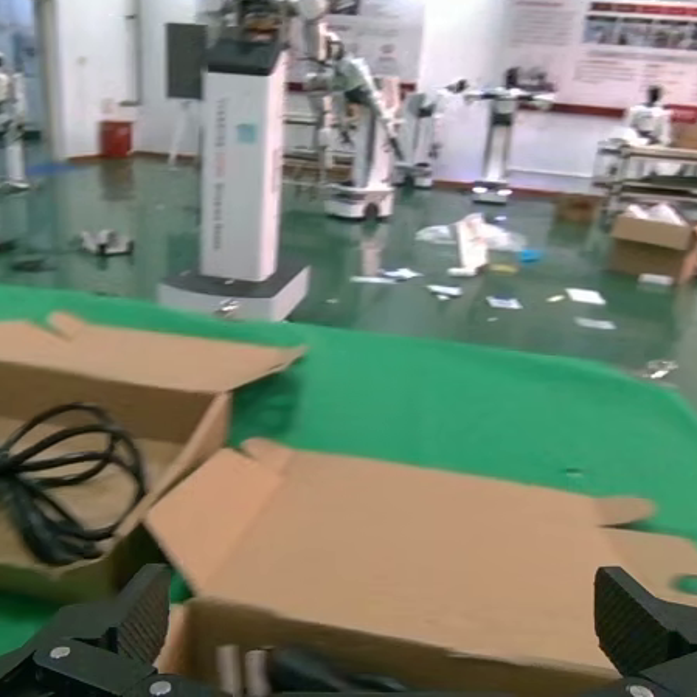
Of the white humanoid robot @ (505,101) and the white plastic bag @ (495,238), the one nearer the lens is the white plastic bag.
